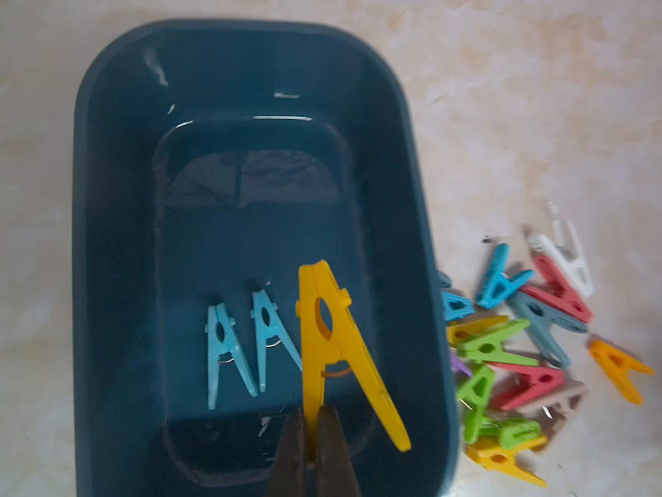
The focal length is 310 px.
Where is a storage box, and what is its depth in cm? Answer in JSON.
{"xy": [108, 277], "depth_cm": 14.0}
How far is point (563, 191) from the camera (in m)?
0.252
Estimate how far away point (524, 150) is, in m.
0.252
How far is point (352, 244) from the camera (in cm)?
21.0
